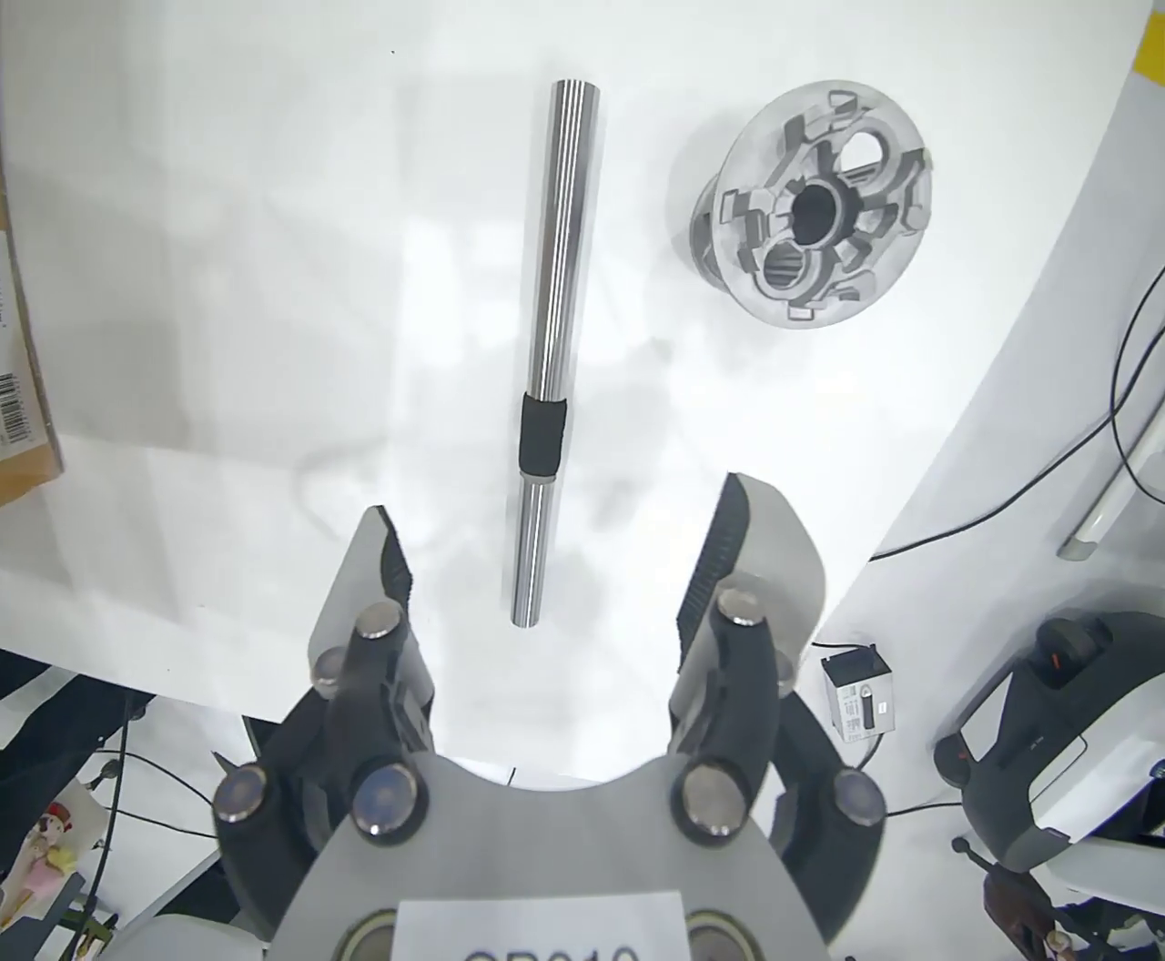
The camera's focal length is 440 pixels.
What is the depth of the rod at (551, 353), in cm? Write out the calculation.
Real span ≈ 23.6 cm
Opposite edges: (526, 627), (577, 80)
Span in pixels = √((577 − 526)² + (627 − 80)²) = 549 px
Distance = focal length × real span ÷ span in pixels = 440 × 23.6 ÷ 549 = 18.9 cm
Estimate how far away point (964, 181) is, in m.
0.150
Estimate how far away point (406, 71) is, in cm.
14.2
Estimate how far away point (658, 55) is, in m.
0.138
